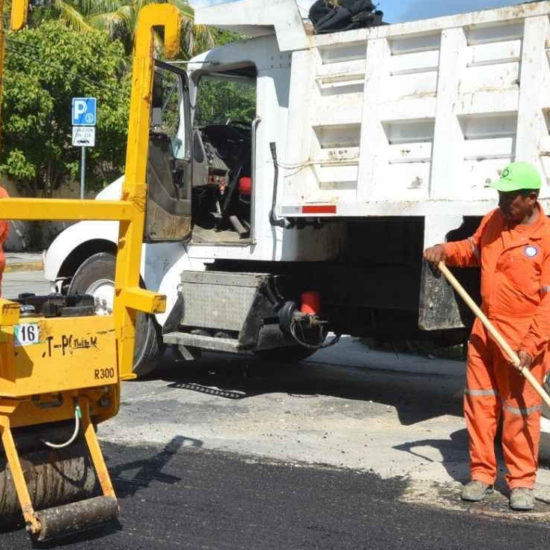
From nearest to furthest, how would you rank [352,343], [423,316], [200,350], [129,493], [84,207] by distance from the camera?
[84,207]
[129,493]
[423,316]
[200,350]
[352,343]

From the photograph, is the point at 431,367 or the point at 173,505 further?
the point at 431,367

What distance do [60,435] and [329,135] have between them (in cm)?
339

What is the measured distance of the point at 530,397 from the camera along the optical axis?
498 centimetres

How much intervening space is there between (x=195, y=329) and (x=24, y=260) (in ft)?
52.8

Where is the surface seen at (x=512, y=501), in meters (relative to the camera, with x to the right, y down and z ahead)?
(1.22, 1.16, 4.88)

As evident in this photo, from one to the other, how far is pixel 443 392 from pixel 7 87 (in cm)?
1681

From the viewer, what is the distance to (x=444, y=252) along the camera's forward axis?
5476 mm

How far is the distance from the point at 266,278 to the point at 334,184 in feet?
3.42

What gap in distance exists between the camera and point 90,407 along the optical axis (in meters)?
4.49

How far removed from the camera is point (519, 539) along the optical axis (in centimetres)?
439

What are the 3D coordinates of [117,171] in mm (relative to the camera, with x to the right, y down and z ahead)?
(-4327, -2844, 26309)

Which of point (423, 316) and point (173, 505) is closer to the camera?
point (173, 505)

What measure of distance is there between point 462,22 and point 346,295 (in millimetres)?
2367

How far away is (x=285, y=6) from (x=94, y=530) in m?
4.19

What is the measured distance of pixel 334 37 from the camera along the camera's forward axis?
6.77 metres

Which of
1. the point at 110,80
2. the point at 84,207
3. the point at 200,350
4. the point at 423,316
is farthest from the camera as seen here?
the point at 110,80

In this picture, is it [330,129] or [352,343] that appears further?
[352,343]

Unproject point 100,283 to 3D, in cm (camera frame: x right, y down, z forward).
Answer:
(-153, 8, 840)

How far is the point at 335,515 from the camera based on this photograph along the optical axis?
4.75 m

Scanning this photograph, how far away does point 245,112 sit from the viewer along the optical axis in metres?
7.94

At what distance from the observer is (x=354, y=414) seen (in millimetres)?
7391

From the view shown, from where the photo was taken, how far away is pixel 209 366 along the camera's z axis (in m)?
9.44
